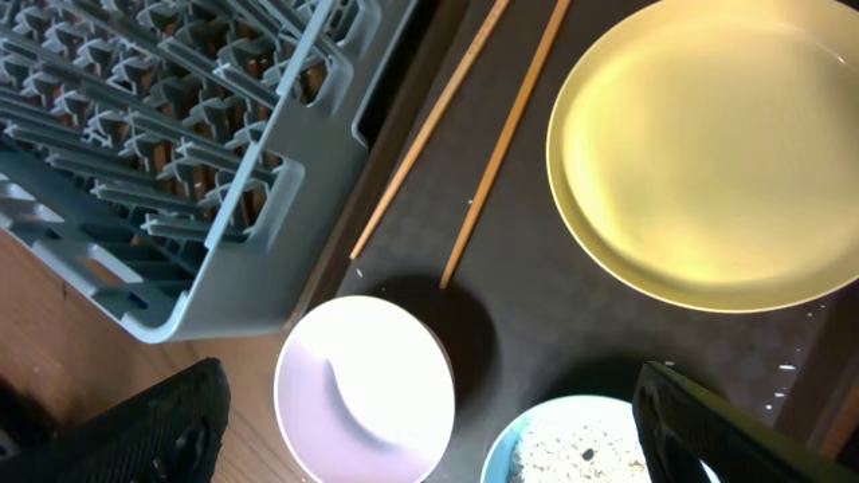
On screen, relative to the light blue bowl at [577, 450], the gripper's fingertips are higher.
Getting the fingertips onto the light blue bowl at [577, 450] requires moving 4in right, 6in down and 4in forward.
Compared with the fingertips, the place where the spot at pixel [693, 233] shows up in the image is higher.
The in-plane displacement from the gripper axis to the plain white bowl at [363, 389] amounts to 2in left and 6in down.
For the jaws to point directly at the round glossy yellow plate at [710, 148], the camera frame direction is up.
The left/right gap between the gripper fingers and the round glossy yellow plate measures 7in right.
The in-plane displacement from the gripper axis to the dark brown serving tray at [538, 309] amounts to 3in right and 3in down.
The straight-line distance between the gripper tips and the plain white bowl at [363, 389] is 9in.
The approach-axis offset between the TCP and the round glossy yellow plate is 7in.
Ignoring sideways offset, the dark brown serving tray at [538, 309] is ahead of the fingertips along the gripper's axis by 6in.
